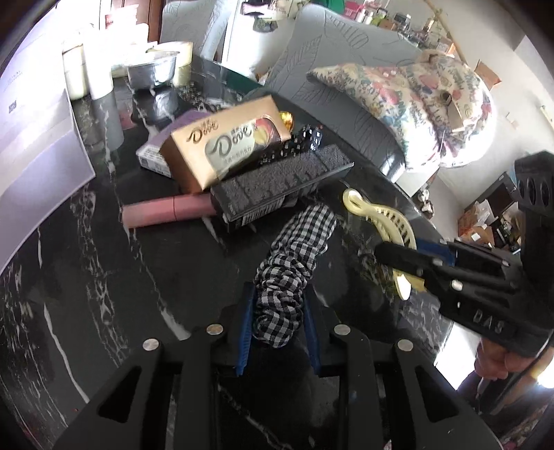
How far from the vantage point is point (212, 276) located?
129mm

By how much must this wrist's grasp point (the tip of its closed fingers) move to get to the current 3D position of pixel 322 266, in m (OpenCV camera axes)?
(0.034, -0.012, 0.019)

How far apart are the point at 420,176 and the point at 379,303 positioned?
148.9 centimetres

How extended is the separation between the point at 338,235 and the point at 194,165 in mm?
119

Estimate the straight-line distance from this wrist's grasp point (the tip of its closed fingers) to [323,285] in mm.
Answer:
35

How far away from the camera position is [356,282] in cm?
14.9

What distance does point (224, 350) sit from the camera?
0.070 metres

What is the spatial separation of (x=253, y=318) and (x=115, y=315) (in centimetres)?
9.1

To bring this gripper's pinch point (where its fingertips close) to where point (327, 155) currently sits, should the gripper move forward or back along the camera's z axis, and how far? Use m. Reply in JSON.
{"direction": "forward", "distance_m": 0.030}

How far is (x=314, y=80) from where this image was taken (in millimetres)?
346

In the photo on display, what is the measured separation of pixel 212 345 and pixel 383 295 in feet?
0.441

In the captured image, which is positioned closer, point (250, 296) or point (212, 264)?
point (250, 296)

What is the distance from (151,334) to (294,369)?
0.089 metres

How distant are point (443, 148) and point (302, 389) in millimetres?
397

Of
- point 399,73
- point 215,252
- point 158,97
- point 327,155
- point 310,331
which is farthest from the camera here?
point 399,73

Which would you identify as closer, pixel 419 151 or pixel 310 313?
pixel 310 313

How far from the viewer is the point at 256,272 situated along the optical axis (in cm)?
13.7

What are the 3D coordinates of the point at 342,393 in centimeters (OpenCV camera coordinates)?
(2.2, 5.1, 5.2)

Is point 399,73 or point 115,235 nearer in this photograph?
point 115,235

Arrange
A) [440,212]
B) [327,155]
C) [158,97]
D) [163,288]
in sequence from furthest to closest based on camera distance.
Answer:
1. [440,212]
2. [158,97]
3. [327,155]
4. [163,288]

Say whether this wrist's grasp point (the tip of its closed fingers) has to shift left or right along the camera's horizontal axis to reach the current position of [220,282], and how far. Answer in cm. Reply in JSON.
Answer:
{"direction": "left", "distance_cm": 3.5}

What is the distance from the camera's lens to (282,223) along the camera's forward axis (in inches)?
6.34

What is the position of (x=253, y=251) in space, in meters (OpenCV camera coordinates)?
(-0.015, 0.011, 0.144)

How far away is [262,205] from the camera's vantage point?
0.128 meters

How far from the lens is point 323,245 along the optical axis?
0.134 metres

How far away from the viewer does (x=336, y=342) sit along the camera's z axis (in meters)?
0.072

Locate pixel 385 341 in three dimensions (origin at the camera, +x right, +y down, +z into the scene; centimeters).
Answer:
(8.2, 8.0, 12.9)
